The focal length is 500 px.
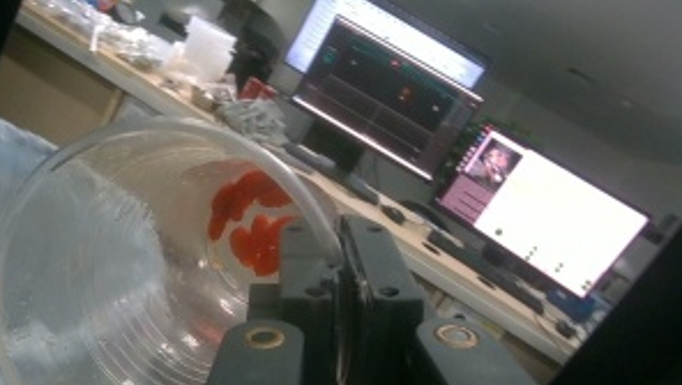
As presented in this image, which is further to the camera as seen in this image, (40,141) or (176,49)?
(176,49)

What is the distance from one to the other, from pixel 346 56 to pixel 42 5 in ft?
3.18

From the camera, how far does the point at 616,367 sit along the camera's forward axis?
1.17 meters

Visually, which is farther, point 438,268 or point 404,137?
point 404,137

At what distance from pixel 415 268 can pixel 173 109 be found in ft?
2.74

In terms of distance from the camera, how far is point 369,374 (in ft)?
0.25

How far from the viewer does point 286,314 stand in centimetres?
7.9

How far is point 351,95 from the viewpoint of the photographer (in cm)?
180.6

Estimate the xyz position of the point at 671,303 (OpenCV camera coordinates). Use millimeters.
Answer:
(696, 237, 1132)

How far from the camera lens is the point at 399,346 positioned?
0.250 feet

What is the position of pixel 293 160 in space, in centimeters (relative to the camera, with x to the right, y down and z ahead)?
(-15.5, -10.3, 161.8)

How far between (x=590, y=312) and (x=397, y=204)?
2.352ft

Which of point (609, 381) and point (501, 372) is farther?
point (609, 381)

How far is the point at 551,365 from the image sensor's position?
1451 mm

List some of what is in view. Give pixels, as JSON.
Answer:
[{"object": "clear plastic cup", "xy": [127, 280]}]

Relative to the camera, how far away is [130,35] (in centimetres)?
150.8

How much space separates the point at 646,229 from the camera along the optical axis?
163.3 centimetres

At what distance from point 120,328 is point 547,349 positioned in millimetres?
1489
